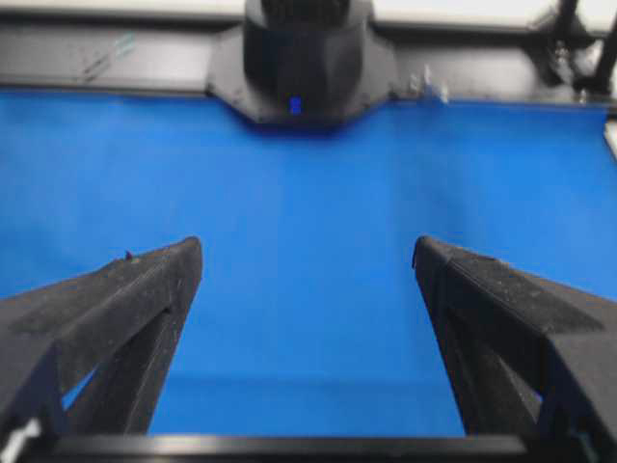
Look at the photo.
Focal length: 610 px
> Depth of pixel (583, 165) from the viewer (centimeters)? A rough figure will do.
Approximately 59 centimeters.
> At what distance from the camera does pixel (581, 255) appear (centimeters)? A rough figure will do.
Approximately 51 centimeters.
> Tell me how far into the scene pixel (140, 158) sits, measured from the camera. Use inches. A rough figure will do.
Approximately 22 inches.
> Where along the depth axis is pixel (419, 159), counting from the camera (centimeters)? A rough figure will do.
Approximately 58 centimeters.
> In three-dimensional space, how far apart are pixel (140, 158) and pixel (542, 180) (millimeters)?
Approximately 373 millimeters.
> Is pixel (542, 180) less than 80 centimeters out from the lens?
Yes.
